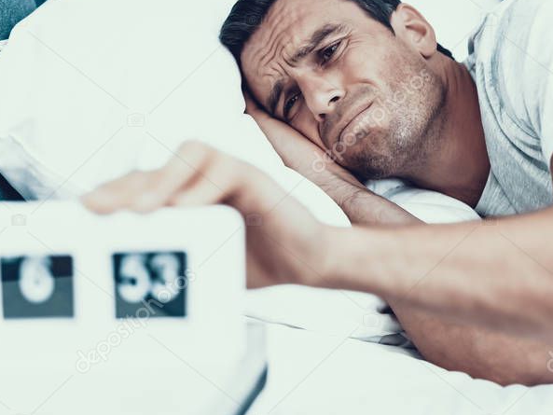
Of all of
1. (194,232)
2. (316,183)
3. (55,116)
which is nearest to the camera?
(194,232)

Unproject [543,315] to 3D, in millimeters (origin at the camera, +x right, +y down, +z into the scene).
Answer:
(196, 79, 610)

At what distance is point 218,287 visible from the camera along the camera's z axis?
0.55m

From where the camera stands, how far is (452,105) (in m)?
1.23

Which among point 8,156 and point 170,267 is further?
point 8,156

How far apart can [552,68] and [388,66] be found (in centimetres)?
37

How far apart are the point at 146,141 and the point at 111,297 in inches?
15.4

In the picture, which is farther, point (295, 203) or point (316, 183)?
point (316, 183)

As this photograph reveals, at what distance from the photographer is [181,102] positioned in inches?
38.7

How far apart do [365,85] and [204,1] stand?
276 millimetres

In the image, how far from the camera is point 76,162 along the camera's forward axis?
92 centimetres

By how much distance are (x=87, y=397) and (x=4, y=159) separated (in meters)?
0.47

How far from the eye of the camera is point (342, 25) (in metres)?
1.19

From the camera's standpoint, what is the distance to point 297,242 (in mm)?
579

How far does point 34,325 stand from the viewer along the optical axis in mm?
574

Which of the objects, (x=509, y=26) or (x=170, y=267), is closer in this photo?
(x=170, y=267)

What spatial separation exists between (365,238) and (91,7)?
59 cm

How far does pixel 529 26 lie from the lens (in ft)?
2.98

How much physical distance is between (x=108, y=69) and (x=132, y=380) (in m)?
0.49

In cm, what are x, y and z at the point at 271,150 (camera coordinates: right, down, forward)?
(-1, -7, 104)

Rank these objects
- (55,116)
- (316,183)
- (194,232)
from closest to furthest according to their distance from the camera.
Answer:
(194,232) < (55,116) < (316,183)

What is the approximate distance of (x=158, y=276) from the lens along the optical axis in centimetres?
55

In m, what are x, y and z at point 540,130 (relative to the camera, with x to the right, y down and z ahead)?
(0.28, -0.08, 0.86)
